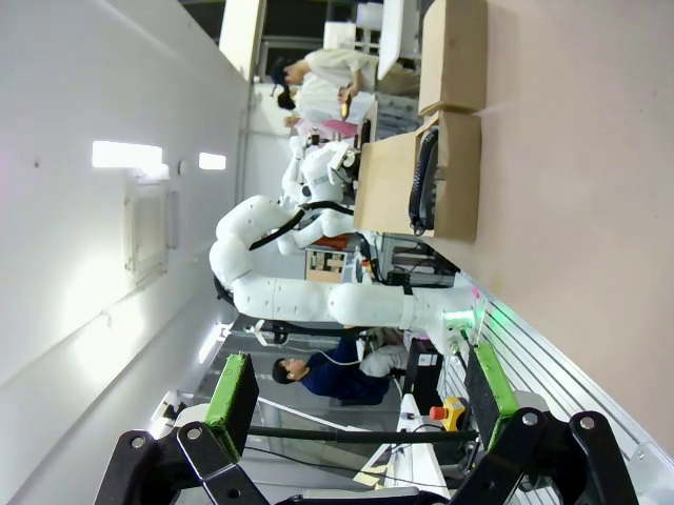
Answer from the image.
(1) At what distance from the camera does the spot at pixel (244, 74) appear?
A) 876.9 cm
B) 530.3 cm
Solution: B
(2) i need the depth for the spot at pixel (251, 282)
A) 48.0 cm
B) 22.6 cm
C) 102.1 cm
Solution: C
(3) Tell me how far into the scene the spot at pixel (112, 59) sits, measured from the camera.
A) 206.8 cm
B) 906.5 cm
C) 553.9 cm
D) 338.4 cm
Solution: A
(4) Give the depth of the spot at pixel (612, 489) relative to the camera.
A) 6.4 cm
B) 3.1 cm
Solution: A
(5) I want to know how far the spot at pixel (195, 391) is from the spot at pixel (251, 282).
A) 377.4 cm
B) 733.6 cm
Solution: A
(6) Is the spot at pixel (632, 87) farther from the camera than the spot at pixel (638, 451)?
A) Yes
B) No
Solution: B
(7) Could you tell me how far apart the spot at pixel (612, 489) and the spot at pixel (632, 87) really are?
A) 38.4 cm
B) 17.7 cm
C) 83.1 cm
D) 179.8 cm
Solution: A
